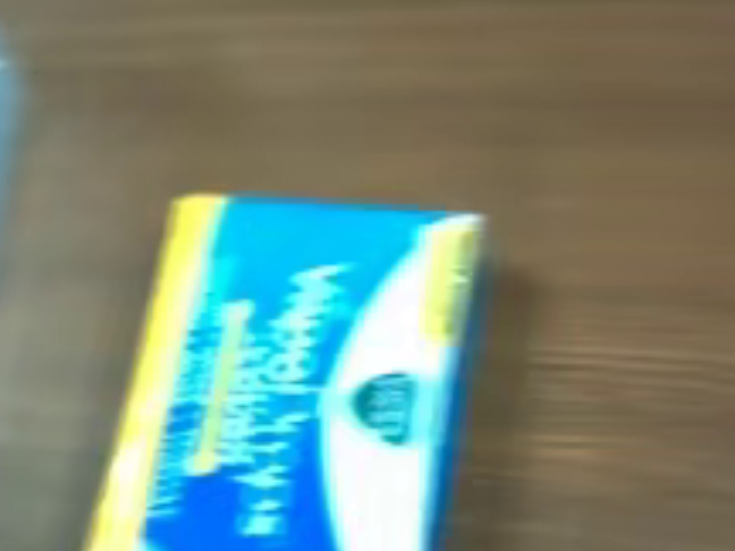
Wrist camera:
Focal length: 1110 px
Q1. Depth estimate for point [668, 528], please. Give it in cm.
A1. Roughly 28.7cm

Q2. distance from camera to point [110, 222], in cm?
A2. Roughly 34.4cm

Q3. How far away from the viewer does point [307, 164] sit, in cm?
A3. Roughly 34.4cm

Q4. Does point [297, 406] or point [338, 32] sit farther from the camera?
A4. Point [338, 32]

